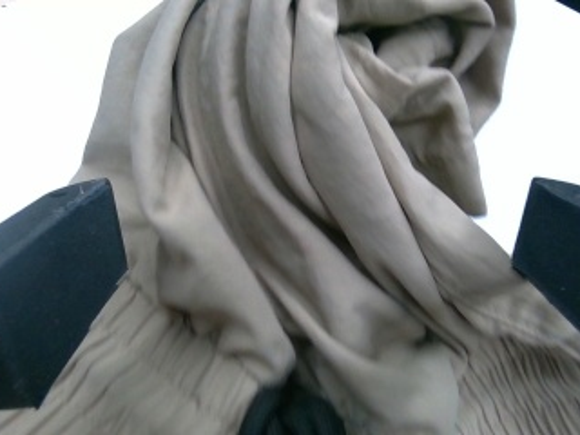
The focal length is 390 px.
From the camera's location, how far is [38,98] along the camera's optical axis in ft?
0.638

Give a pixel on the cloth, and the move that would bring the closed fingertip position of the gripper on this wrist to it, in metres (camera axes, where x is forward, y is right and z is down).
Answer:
(314,198), offset (0.000, -0.001, -0.001)

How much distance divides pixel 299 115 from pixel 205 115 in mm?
31

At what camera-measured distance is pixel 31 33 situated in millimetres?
215

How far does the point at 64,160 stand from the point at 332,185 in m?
0.138

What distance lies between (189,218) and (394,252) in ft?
0.185

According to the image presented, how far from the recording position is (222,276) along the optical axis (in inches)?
4.36

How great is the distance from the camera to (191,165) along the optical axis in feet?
0.392

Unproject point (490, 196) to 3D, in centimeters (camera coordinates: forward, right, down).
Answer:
(21.1, 10.9, -1.1)

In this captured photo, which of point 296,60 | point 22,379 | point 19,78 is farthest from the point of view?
point 19,78

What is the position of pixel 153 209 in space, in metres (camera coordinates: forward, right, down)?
(0.104, -0.036, -0.002)

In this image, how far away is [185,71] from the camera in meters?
0.118

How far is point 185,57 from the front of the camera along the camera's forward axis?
0.120 m

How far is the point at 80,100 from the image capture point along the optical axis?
0.197m

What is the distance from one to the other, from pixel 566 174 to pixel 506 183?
4.6cm

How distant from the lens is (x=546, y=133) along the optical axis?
0.806 ft

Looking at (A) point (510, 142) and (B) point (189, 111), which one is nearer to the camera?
(B) point (189, 111)
